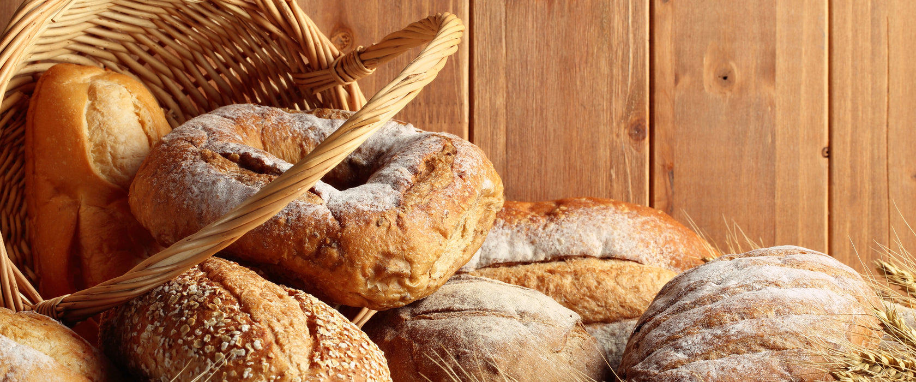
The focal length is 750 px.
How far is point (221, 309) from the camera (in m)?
0.44
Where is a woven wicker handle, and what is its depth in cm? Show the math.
Position in the image: (278, 189)
Edge pixels: (66, 321), (462, 31)
Span in pixels = sqrt((462 - 66)^2 + (321 - 31)^2) = 491 px
Actual span: about 29.3 cm
Depth = focal length * actual span / span in pixels = 750 * 29.3 / 491 = 44.8 cm
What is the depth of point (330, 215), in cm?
51.3
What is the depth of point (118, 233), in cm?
60.3
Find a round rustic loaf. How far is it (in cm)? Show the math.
Position in the image: (342, 214)
Edge pixels: (138, 171), (490, 225)
Span in pixels = sqrt((490 - 138)^2 + (225 - 171)^2) = 356 px
Actual span: about 25.5 cm
Depth = focal length * actual span / span in pixels = 750 * 25.5 / 356 = 53.7 cm
